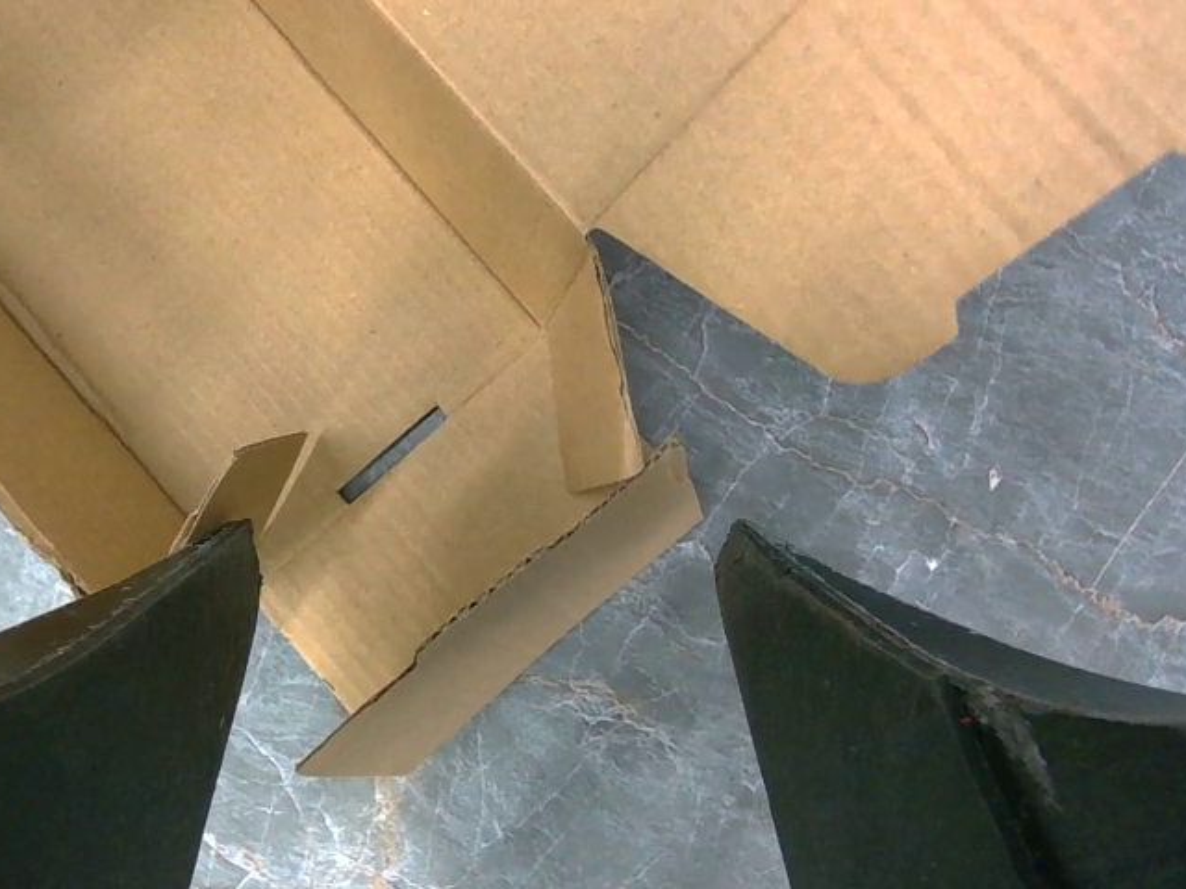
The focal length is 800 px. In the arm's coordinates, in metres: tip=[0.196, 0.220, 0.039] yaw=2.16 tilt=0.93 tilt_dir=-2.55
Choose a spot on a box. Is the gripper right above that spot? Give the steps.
Box: at (184, 230)
Going straight down, the gripper lands at: (487, 527)
Gap right in the image ≈ -0.068 m
Gap up in the image ≈ 0.067 m
Image right, in the arm's axes = (cos(yaw), sin(yaw)) = (cos(2.16), sin(2.16)) = (-0.556, 0.831)
Image up, in the arm's axes = (-sin(yaw), cos(yaw)) = (-0.831, -0.556)
Move = gap right * image right + gap up * image up = -0.068 * (-0.556, 0.831) + 0.067 * (-0.831, -0.556) = (-0.018, -0.094) m
Goal = tip + move = (0.196, 0.220) + (-0.018, -0.094) = (0.178, 0.126) m
Distance to move = sqrt((-0.018)^2 + (-0.094)^2) = 0.096 m
Lined up (within 0.02 m)? 0.096 >= 0.02, so no
